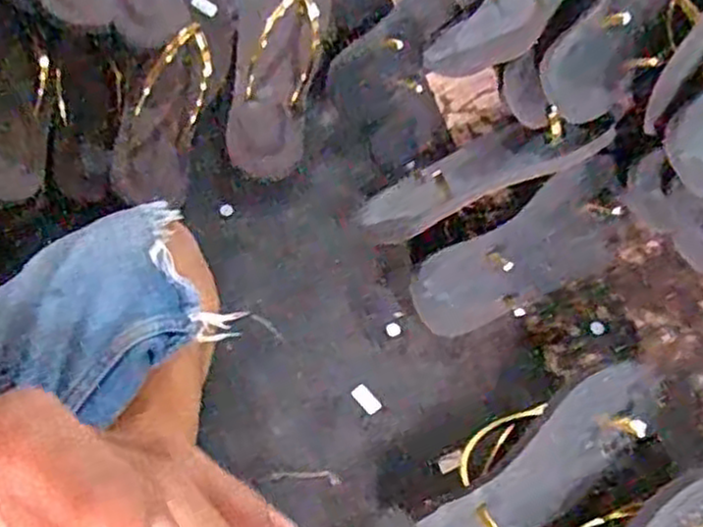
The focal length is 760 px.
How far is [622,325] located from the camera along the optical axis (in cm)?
69.1

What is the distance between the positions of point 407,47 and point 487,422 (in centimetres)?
37.8

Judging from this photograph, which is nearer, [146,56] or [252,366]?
[252,366]

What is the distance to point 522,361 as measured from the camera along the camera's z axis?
64.5cm

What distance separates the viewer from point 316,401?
0.625 meters

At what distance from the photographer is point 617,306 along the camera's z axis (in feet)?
2.276

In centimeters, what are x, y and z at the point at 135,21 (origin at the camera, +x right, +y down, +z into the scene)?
(-19.9, -22.1, 69.8)

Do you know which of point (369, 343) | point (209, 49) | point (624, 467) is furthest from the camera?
point (209, 49)

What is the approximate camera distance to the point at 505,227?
66.7 cm

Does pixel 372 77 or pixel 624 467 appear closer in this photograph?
pixel 624 467

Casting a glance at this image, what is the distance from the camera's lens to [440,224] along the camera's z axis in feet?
2.182

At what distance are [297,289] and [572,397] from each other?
0.242 m

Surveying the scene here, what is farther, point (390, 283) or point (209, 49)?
point (209, 49)

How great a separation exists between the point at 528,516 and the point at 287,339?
23.9 centimetres

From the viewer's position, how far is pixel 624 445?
57.9 cm

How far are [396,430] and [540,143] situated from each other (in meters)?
0.289

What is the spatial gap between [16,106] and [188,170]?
0.549 ft

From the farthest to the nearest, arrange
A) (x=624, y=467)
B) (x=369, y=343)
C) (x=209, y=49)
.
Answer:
(x=209, y=49) → (x=369, y=343) → (x=624, y=467)

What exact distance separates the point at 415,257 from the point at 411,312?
0.048 meters

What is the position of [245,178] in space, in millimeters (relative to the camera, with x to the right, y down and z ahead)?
(-99, -79, 708)

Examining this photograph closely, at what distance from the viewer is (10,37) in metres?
0.658

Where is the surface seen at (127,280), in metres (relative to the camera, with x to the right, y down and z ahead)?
(-0.151, 0.011, 0.499)

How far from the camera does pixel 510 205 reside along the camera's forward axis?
0.674m
